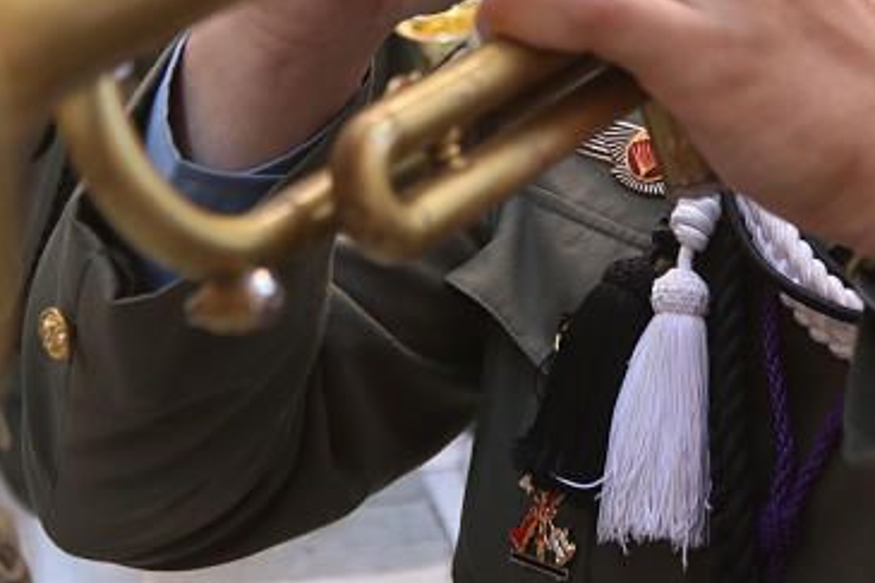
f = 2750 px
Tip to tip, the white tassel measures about 0.129 metres.
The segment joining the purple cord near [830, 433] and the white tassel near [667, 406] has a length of 0.062 metres.
